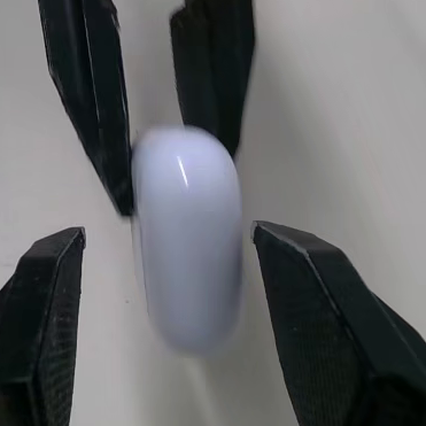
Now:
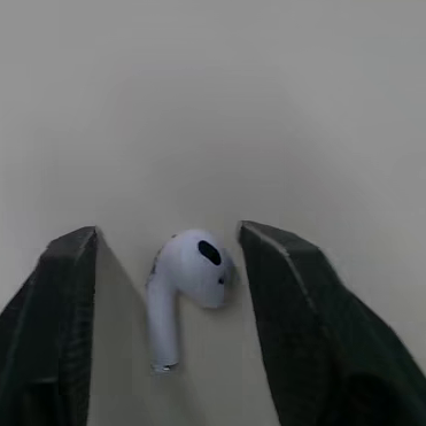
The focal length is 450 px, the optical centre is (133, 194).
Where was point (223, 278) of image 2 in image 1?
moved
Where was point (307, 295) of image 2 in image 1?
on the gripper
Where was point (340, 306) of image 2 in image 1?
on the gripper
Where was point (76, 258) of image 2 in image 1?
on the gripper
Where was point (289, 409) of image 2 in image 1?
on the gripper
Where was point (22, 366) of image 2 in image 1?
on the gripper
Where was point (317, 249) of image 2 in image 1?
on the gripper
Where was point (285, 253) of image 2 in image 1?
on the gripper
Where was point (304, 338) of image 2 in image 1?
on the gripper
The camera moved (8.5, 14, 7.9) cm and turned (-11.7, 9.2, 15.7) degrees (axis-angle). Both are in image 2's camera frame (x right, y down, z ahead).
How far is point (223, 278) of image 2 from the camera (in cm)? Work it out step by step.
In image 1: it moved, so can't triangulate
Estimated depth ≈ 10.1 cm
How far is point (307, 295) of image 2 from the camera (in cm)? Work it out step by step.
In image 1: it moves with the camera, so can't triangulate
Estimated depth ≈ 6.7 cm
